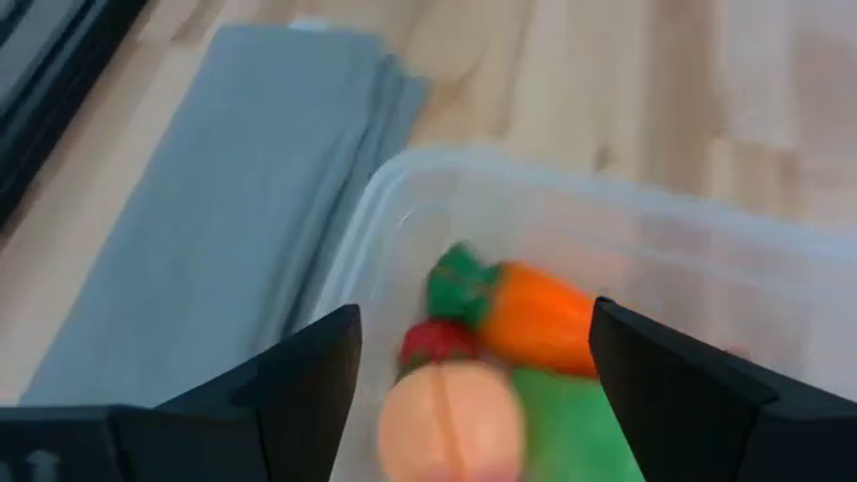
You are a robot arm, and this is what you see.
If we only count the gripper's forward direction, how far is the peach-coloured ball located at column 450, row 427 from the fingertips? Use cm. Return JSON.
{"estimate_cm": 1.5}

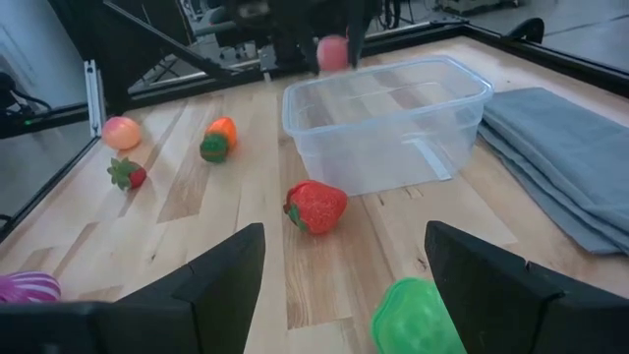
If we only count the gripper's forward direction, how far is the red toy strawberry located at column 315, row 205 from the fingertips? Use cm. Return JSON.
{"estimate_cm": 13.5}

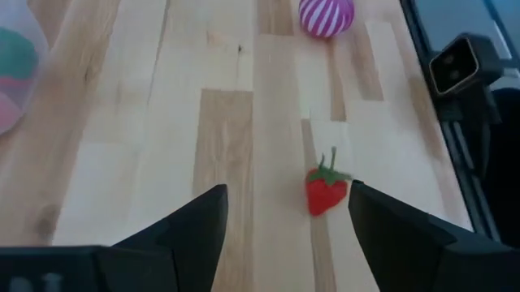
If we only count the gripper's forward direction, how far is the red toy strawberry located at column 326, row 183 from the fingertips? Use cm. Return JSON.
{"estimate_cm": 6.9}

